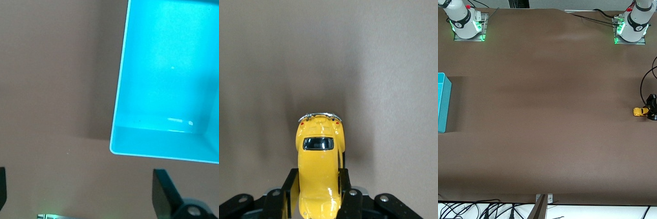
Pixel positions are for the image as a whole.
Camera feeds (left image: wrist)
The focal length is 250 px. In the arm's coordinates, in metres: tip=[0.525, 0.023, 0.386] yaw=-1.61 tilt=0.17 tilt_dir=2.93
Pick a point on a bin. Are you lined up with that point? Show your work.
Bin: at (181, 83)
Spot straight below the gripper: (96, 60)
Gap right in the picture ≈ 0.187 m
Gap up in the picture ≈ -0.052 m
Picture right, in the arm's axes = (cos(yaw), sin(yaw)) = (cos(-1.61), sin(-1.61)) = (-0.039, -0.999)
Picture up, in the arm's axes = (-sin(yaw), cos(yaw)) = (0.999, -0.039)
Move = gap right × picture right + gap up × picture up = 0.187 × (-0.039, -0.999) + (-0.052) × (0.999, -0.039) = (-0.059, -0.185) m
New position = tip + move = (0.525, 0.023) + (-0.059, -0.185) = (0.466, -0.162) m
Length of the move = √((-0.059)² + (-0.185)²) = 0.194 m
Lined up (within 0.02 m)? 0.194 ≥ 0.02, so no
